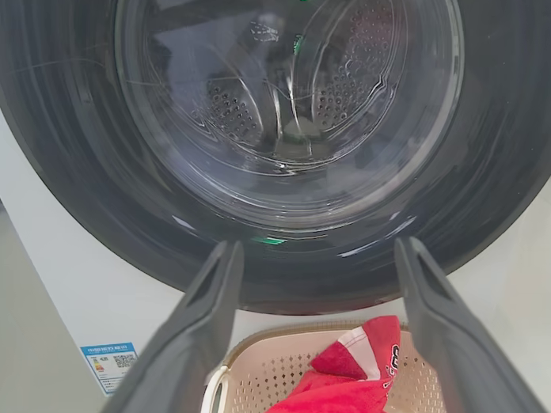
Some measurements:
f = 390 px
measured depth of the spot at [385, 383] ... 16.1 inches.
d(the spot at [385, 383], the spot at [314, 245]) ... 6.3 inches.
which farther the spot at [7, 333] or the spot at [538, 28] ... The spot at [7, 333].
depth at the spot at [22, 195] ... 15.6 inches.
3D dist the spot at [538, 28] to the spot at [318, 384] ... 16.5 inches.
the spot at [343, 279] camera depth ... 16.3 inches.
the spot at [318, 384] camera range ... 18.2 inches.
